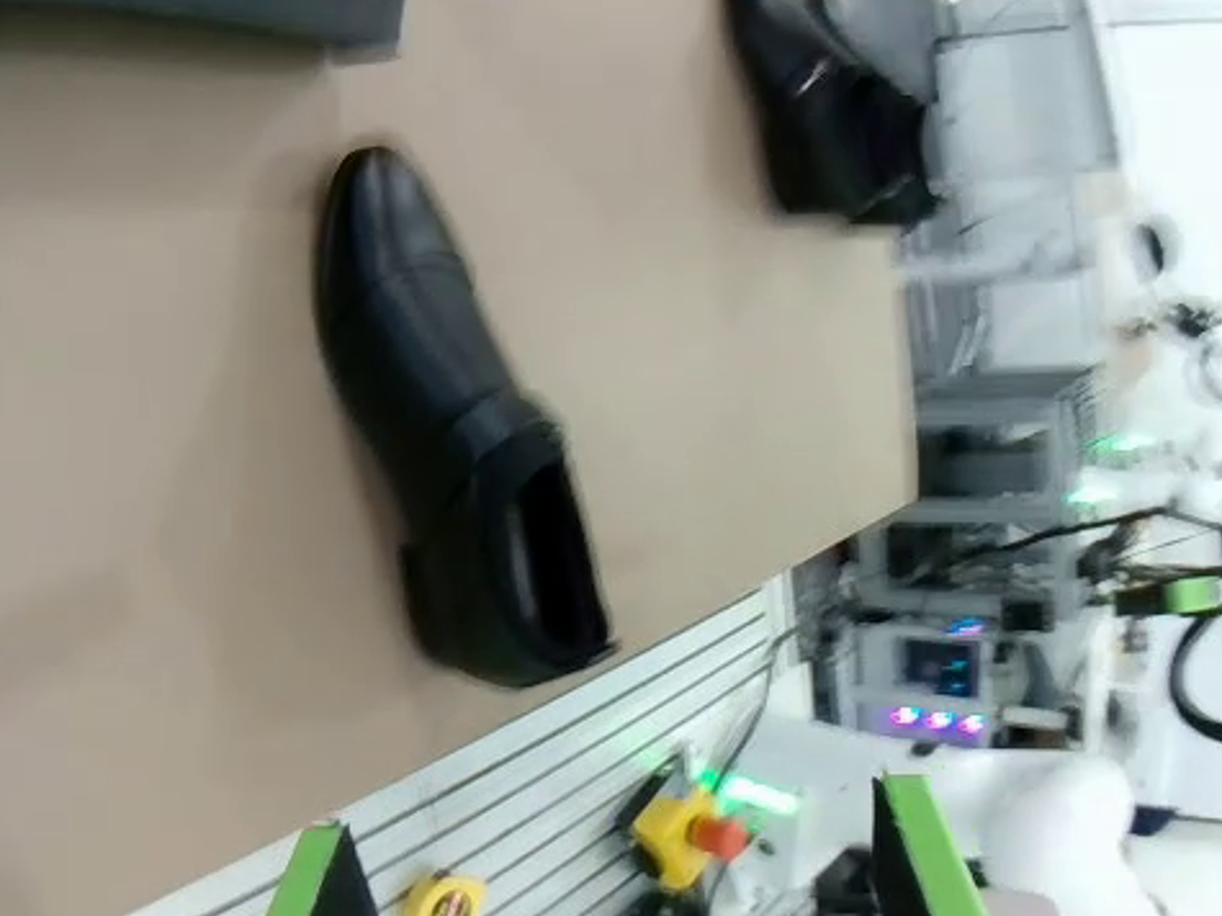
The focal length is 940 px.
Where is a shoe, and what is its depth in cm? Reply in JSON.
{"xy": [495, 554], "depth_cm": 40.7}
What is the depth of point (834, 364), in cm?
82.0
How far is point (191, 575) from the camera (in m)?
0.377
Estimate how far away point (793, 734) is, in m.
0.930
